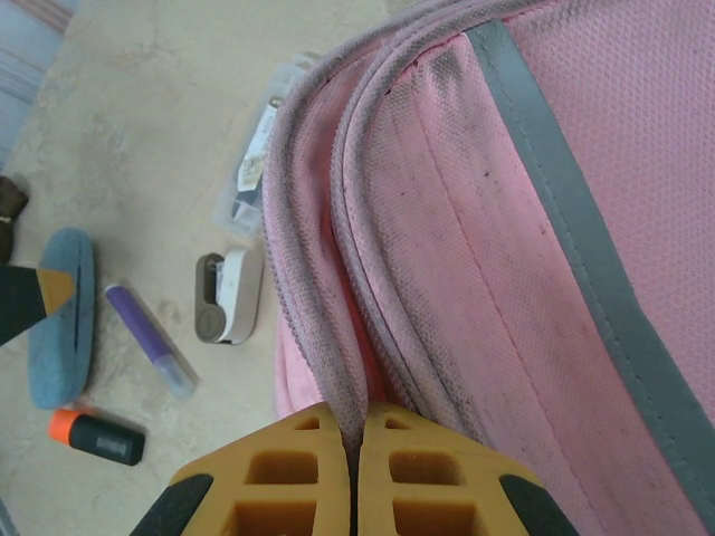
What is the depth separation between pixel (226,433) and pixel (0,179), the farther of the two?
Options: 9.8 cm | 44.1 cm | 4.6 cm | 20.8 cm
-> 20.8 cm
What's the camera's distance to pixel (20,383)?
Options: 43.8 cm | 7.1 cm | 13.1 cm | 23.9 cm
-> 43.8 cm
Is pixel (246,79) or pixel (390,417) the nearer one?
Options: pixel (246,79) | pixel (390,417)
-> pixel (390,417)
How long would a straight line from pixel (0,179) to pixel (390,417) be?
Options: 61.5 cm | 20.7 cm | 35.7 cm
-> 61.5 cm
